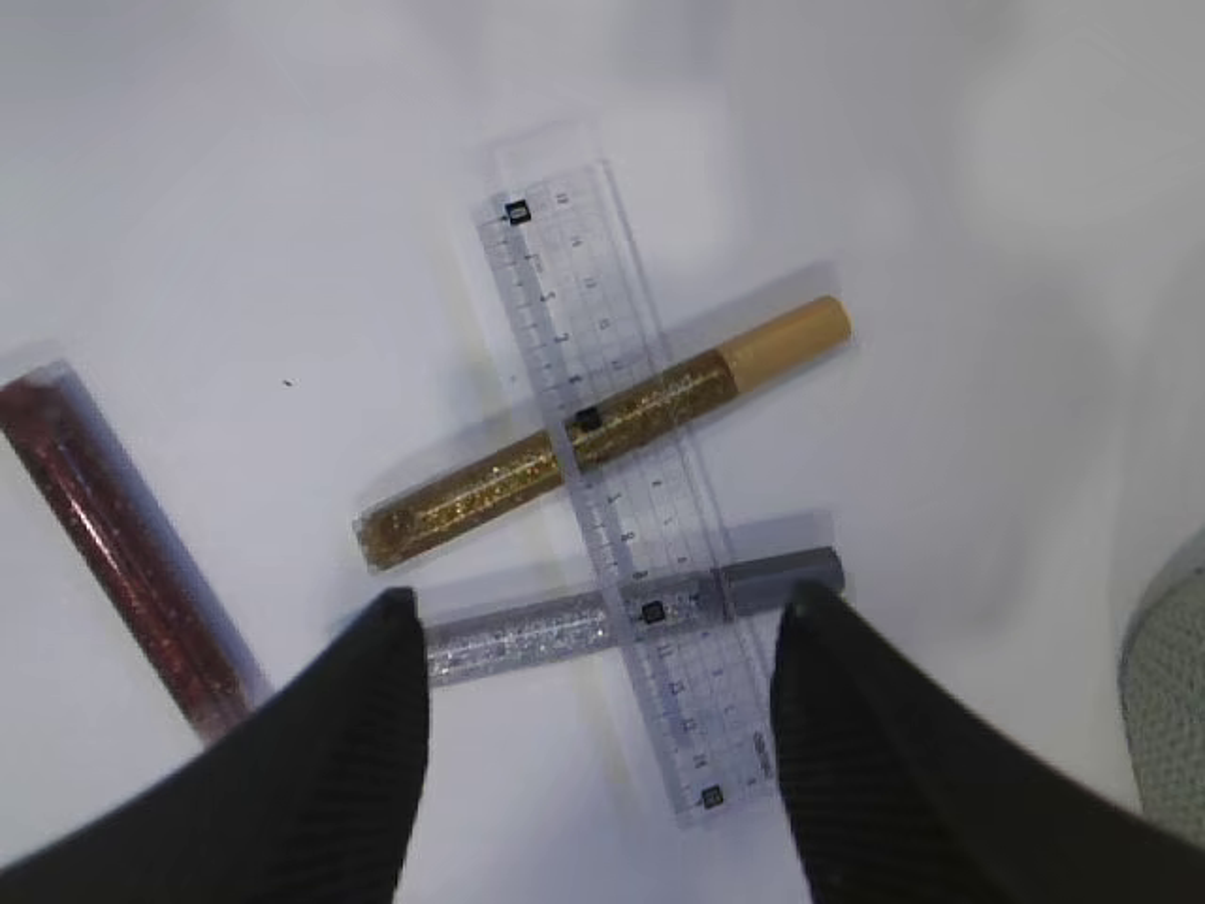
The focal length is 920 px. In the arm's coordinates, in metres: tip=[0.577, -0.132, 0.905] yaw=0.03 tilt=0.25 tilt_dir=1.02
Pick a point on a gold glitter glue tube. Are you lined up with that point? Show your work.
Gold glitter glue tube: at (407, 526)
Where the gripper would land: (525, 424)
Error right in the image ≈ -0.030 m
Error up in the image ≈ -0.022 m
Image right, in the arm's axes = (cos(yaw), sin(yaw)) = (cos(0.03), sin(0.03)) = (1.000, 0.030)
Image up, in the arm's axes = (-sin(yaw), cos(yaw)) = (-0.030, 1.000)
Move = error right × image right + error up × image up = -0.030 × (1.000, 0.030) + (-0.022) × (-0.030, 1.000) = (-0.029, -0.023) m
New position = tip + move = (0.577, -0.132) + (-0.029, -0.023) = (0.548, -0.155) m
Distance to move = √((-0.029)² + (-0.023)²) = 0.037 m
Lined up (within 0.02 m)? 0.037 ≥ 0.02, so no
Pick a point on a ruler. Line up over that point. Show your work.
Ruler: at (554, 230)
Where the gripper would land: (525, 424)
Error right in the image ≈ 0.008 m
Error up in the image ≈ 0.047 m
Image right, in the arm's axes = (cos(yaw), sin(yaw)) = (cos(0.03), sin(0.03)) = (1.000, 0.030)
Image up, in the arm's axes = (-sin(yaw), cos(yaw)) = (-0.030, 1.000)
Move = error right × image right + error up × image up = 0.008 × (1.000, 0.030) + 0.047 × (-0.030, 1.000) = (0.007, 0.047) m
New position = tip + move = (0.577, -0.132) + (0.007, 0.047) = (0.584, -0.085) m
Distance to move = √(0.007² + 0.047²) = 0.048 m
Lined up before moving (within 0.02 m)? 0.048 ≥ 0.02, so no
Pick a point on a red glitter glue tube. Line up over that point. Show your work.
Red glitter glue tube: at (72, 456)
Where the gripper would land: (525, 424)
Error right in the image ≈ -0.102 m
Error up in the image ≈ -0.003 m
Image right, in the arm's axes = (cos(yaw), sin(yaw)) = (cos(0.03), sin(0.03)) = (1.000, 0.030)
Image up, in the arm's axes = (-sin(yaw), cos(yaw)) = (-0.030, 1.000)
Move = error right × image right + error up × image up = -0.102 × (1.000, 0.030) + (-0.003) × (-0.030, 1.000) = (-0.102, -0.006) m
New position = tip + move = (0.577, -0.132) + (-0.102, -0.006) = (0.475, -0.138) m
Distance to move = √((-0.102)² + (-0.006)²) = 0.102 m
Lined up before moving (within 0.02 m)? 0.102 ≥ 0.02, so no
